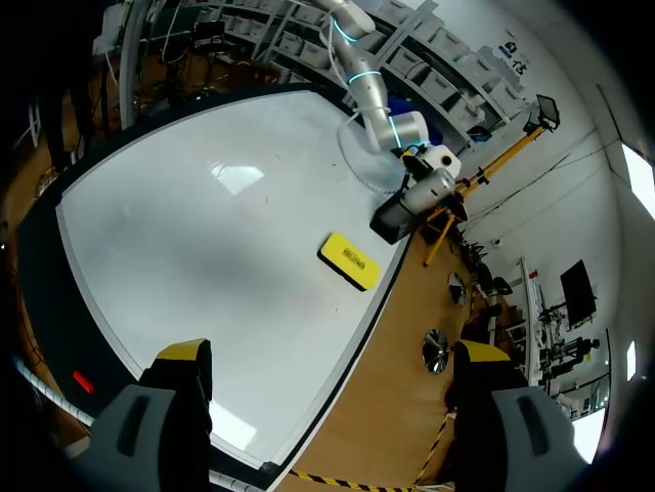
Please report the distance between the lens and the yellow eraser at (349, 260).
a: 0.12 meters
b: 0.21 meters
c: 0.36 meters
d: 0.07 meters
c
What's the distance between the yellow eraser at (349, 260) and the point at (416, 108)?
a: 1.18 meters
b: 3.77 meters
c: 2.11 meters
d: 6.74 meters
c
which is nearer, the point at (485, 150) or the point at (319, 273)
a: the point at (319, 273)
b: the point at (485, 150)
a
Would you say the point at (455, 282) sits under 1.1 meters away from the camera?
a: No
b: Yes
a
